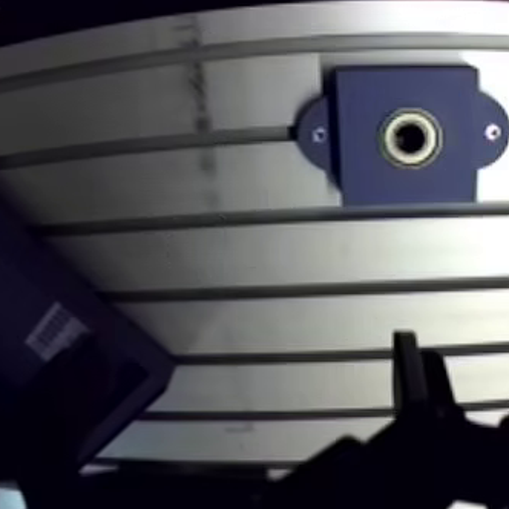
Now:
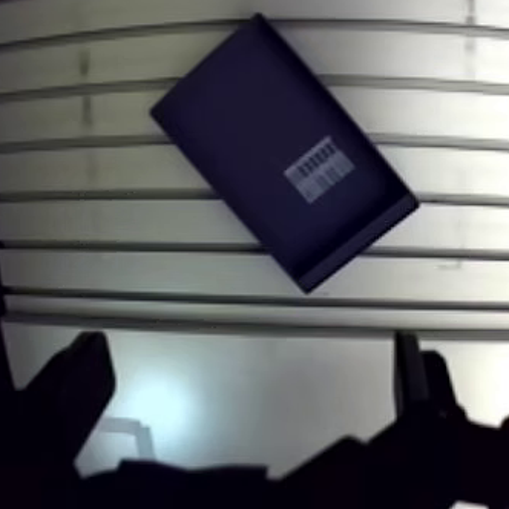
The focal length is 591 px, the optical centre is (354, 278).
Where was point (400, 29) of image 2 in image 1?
[115, 154]
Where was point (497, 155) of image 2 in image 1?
[272, 304]
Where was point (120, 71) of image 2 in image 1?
out of view
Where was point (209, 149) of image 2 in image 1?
out of view
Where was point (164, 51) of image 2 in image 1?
out of view
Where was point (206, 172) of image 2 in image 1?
out of view
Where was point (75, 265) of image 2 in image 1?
out of view
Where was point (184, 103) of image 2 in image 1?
out of view
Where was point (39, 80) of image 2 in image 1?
out of view
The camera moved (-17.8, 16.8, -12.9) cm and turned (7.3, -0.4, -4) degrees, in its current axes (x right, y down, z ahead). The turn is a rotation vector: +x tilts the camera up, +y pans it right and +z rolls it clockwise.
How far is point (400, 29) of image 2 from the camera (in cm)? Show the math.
In image 1: (115, 154)
Lens distortion: too large to triangulate
Estimated depth ~ 46.8 cm
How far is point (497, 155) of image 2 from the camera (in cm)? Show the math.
In image 1: (272, 304)
Lens distortion: too large to triangulate
Estimated depth ~ 49.9 cm
